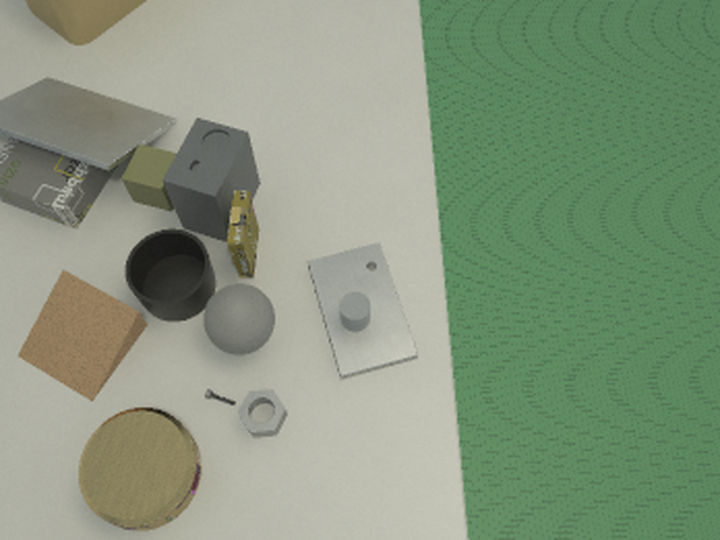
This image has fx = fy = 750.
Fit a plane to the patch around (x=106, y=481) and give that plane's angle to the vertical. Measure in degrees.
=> 90°.
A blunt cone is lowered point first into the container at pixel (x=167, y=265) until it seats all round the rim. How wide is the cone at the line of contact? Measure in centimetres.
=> 6 centimetres.
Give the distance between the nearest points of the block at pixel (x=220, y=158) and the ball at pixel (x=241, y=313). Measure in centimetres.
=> 6 centimetres.
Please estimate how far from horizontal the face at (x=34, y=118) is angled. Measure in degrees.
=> 29°.
